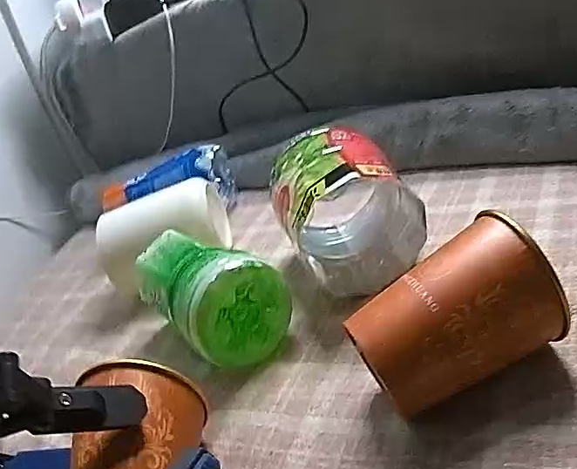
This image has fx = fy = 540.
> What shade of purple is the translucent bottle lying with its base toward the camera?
That bottle isn't purple; it is green.
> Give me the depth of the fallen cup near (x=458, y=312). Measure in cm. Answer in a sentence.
That's 20.5 cm.
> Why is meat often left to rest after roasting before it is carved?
Resting helps the meat keep more of its juices when it is cut.
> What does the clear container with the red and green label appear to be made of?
Clear plastic
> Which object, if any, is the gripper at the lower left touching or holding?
It appears to be at an orange-brown cup with a gold-colored rim.
